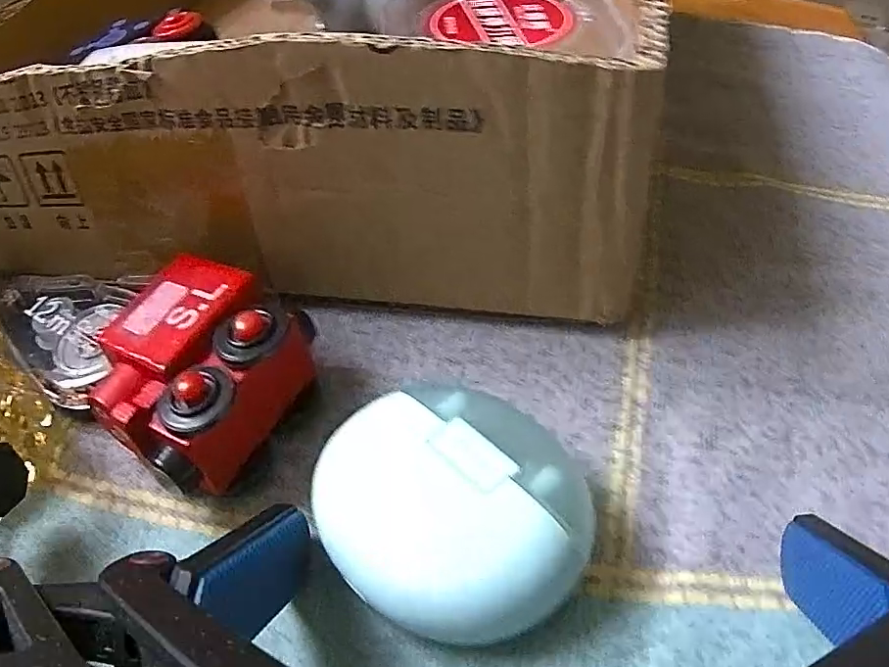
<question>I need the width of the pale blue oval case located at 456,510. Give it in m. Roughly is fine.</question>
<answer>Roughly 0.05 meters.</answer>
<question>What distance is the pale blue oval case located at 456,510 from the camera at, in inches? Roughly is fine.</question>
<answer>It's 5 inches away.</answer>
